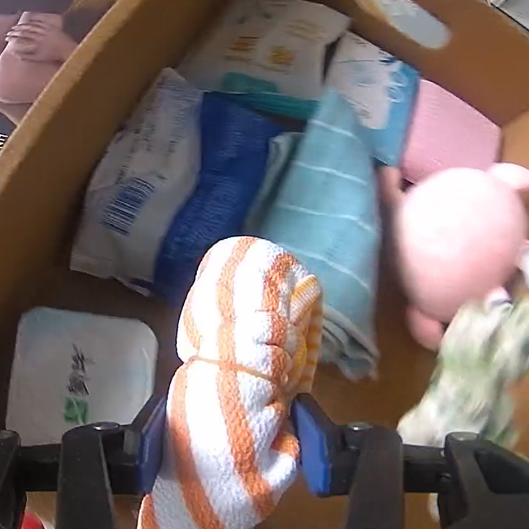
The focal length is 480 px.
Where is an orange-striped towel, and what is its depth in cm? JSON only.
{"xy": [248, 337], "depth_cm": 13.3}
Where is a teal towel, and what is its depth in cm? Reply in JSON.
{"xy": [322, 213], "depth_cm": 26.8}
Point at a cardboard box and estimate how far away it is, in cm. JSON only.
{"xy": [0, 262], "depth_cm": 17.6}
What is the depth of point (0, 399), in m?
0.197
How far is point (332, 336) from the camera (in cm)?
23.2
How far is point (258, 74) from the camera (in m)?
0.292
